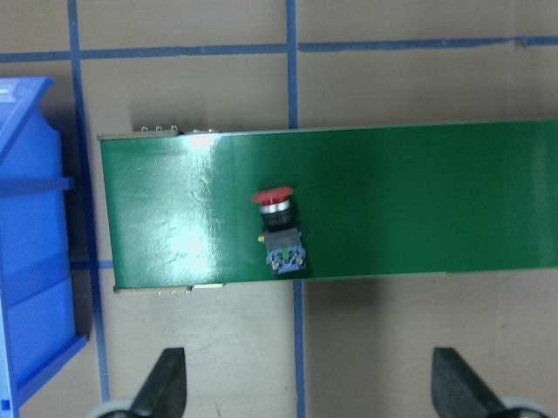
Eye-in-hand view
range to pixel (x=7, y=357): 341 millimeters
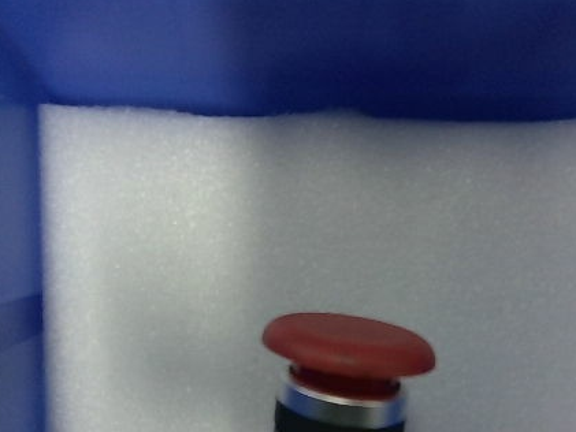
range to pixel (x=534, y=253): 213 millimeters
